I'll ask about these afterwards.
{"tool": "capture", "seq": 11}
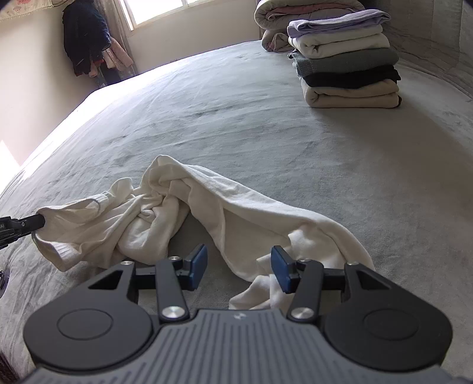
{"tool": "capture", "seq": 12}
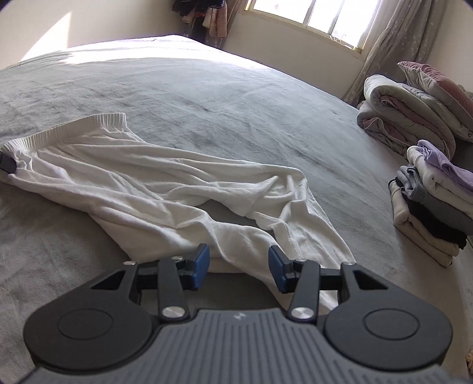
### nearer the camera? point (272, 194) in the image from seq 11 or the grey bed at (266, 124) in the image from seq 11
The nearer one is point (272, 194) in the image from seq 11.

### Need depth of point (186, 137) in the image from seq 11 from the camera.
Estimated at 15.8 inches.

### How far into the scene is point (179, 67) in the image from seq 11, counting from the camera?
39.6 inches, roughly.

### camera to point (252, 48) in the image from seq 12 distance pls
The camera is 83.9 inches from point (252, 48) in the image from seq 12.

